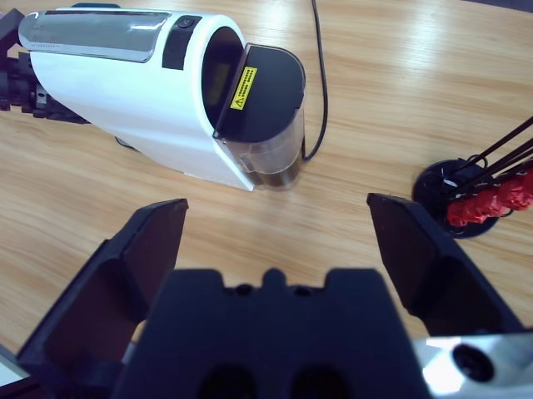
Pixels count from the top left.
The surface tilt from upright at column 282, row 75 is 89°.
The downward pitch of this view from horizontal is 72°.
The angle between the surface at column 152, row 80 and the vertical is 44°.
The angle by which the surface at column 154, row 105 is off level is 68°.
